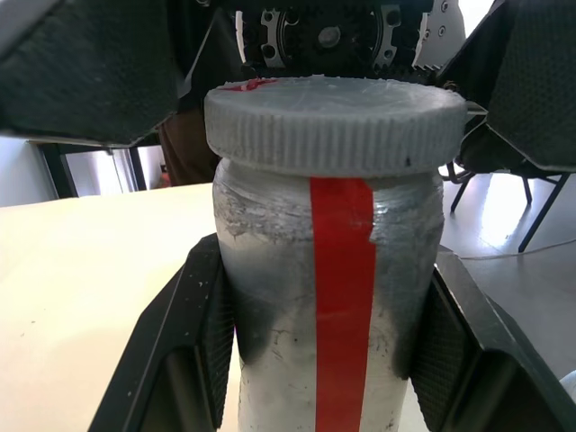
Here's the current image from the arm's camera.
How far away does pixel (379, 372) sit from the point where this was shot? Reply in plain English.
It's about 7.1 centimeters away.

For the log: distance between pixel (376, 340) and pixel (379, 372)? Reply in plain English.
Around 0.9 centimeters, point to point.

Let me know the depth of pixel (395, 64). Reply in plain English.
The depth is 10.2 centimeters.

